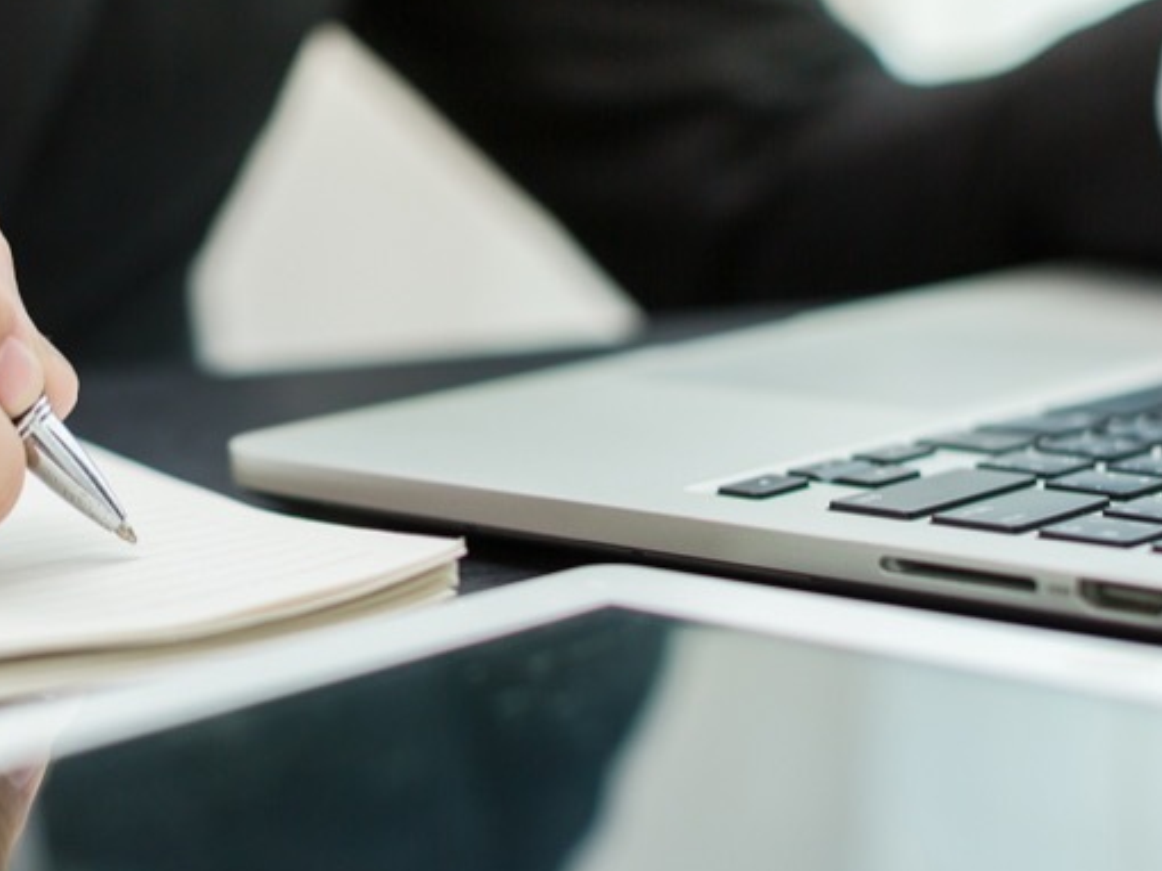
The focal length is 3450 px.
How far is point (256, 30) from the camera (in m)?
0.978
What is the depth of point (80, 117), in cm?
92.7
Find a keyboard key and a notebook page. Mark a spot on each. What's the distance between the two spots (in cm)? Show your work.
Keyboard key: at (933, 493), depth ~ 50.7 cm
Notebook page: at (14, 598), depth ~ 47.7 cm
Offset across the image ~ 13.3 cm
Depth offset = 50.7 - 47.7 = 3.0 cm
Straight-line distance = sqrt(offset across the image**2 + depth offset**2) = sqrt(13.3**2 + 3.0**2) = 13.6 cm
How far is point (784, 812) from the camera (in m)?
0.382
